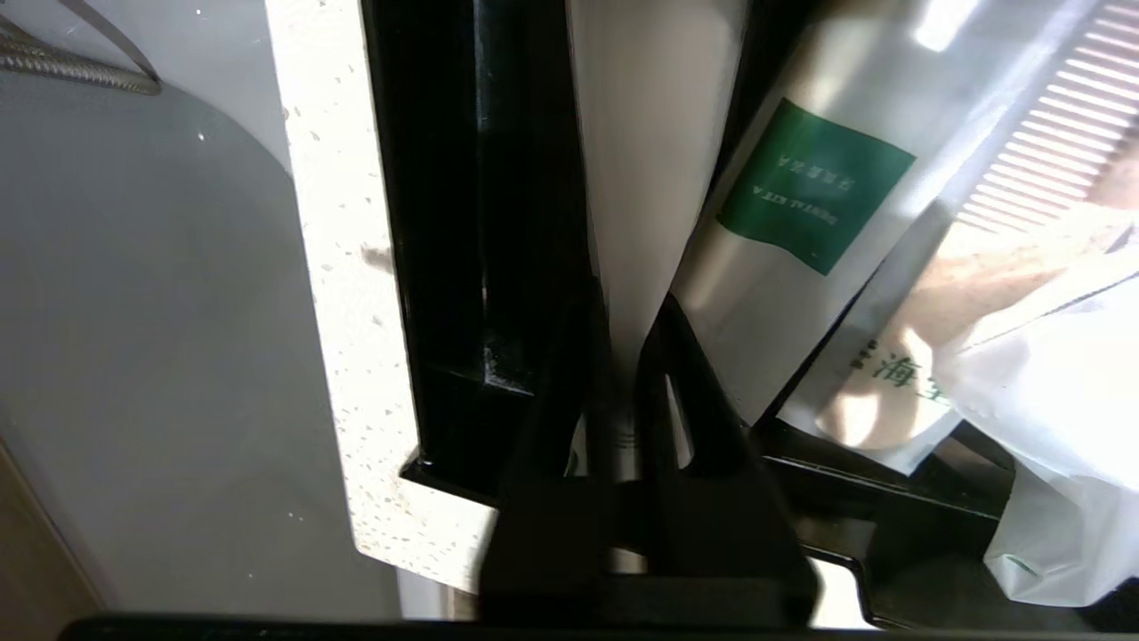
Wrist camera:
Input: More than 6 cm wide: is that true of the green-banded packet @ <814, 188>?
A. No
B. Yes
Output: A.
Input: What's the depth of the green-banded packet @ <814, 188> in this frame?
A. 11.5 cm
B. 6.6 cm
Output: A.
